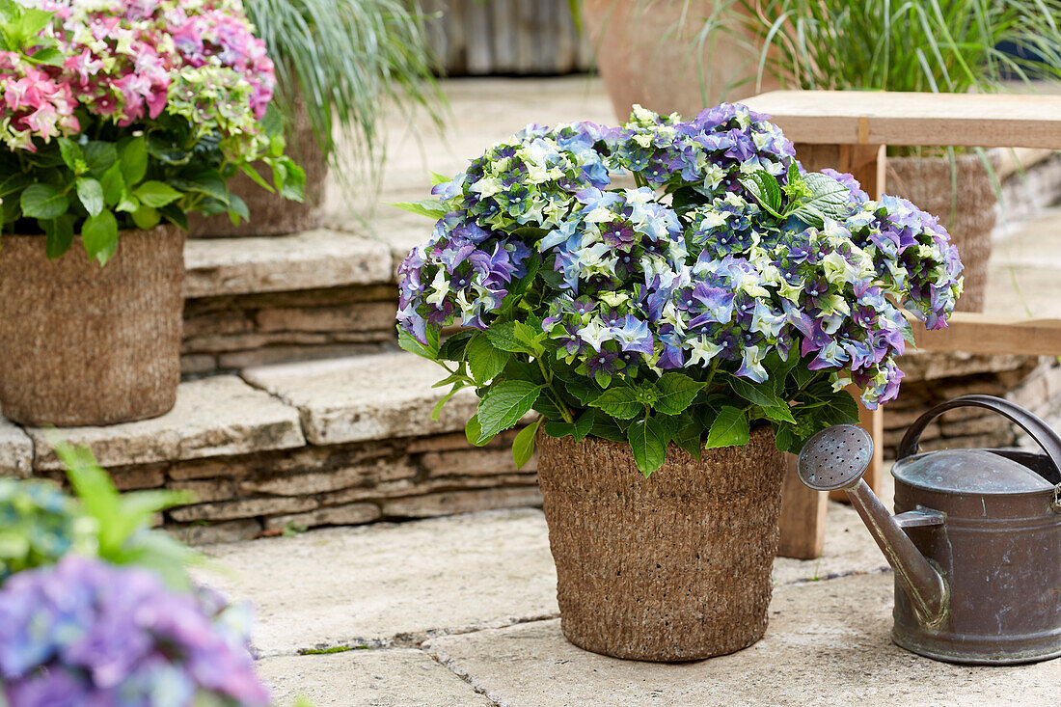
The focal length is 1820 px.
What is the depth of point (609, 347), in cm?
185.4
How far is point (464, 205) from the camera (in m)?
1.928
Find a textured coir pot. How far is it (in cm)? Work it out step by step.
Pixel: (661, 547)
Opposite edges: (549, 528), (772, 563)
Size in the image = sqrt((772 - 549)**2 + (563 - 528)**2) = 226 px
Actual size ~ 25.0 cm
Depth = focal length * actual size / size in the image = 1820 * 25.0 / 226 = 201.3 cm
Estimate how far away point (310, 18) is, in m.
2.827
